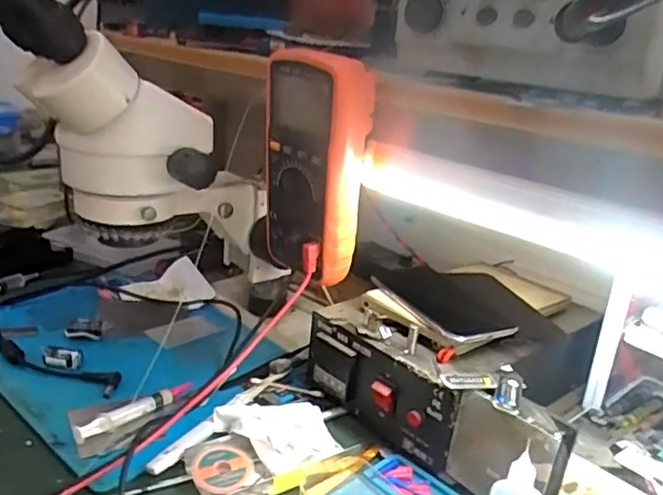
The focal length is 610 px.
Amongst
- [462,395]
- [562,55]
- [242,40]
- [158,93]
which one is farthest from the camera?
[242,40]

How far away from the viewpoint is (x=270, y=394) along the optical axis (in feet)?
1.90

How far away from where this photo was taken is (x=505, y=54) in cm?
40.3

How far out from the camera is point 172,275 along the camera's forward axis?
749 mm

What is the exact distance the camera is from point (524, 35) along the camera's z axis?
392mm

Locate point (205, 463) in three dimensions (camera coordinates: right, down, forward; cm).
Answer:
(-9.5, 16.2, 46.0)

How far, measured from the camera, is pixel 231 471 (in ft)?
1.50

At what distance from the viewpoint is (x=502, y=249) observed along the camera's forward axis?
0.74 metres

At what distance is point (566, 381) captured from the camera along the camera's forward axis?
2.027ft

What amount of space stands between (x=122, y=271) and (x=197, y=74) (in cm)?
27.0

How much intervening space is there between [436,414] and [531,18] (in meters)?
0.29

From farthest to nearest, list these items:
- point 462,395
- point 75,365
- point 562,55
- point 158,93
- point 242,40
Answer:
point 242,40, point 75,365, point 158,93, point 462,395, point 562,55

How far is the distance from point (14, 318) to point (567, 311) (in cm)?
57.7

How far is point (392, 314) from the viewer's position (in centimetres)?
52.5

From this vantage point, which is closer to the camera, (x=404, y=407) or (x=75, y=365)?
(x=404, y=407)

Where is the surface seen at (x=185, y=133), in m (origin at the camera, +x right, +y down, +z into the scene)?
(-0.124, -0.097, 0.522)

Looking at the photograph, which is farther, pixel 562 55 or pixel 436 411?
pixel 436 411

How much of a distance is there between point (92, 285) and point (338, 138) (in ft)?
1.39

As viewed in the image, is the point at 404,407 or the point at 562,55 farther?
the point at 404,407

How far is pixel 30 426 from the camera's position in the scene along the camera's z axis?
1.633ft

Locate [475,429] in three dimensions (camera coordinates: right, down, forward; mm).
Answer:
(109, 139, 464)

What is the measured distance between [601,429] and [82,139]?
52.4 centimetres

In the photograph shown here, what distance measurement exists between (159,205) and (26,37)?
16.9cm
